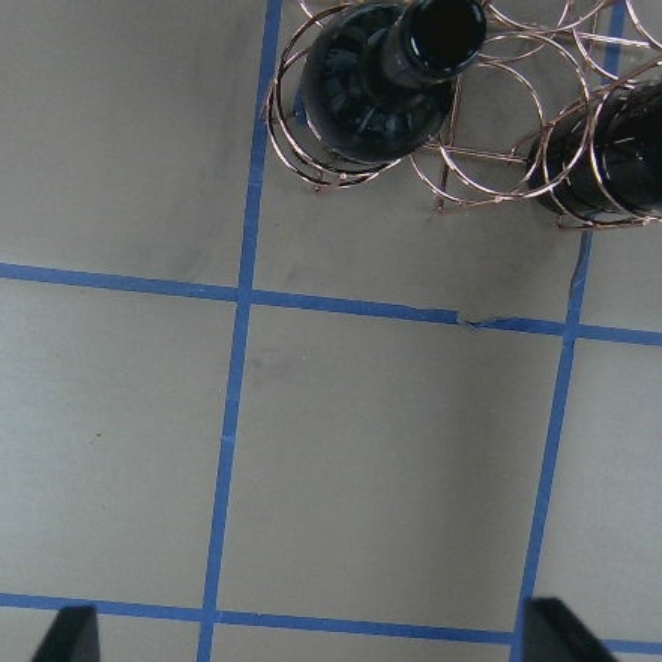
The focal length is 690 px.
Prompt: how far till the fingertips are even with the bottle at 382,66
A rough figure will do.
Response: Around 12 cm

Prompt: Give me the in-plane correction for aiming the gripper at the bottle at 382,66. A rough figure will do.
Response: 4 cm to the right / 16 cm up

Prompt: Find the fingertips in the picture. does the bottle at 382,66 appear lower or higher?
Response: Higher

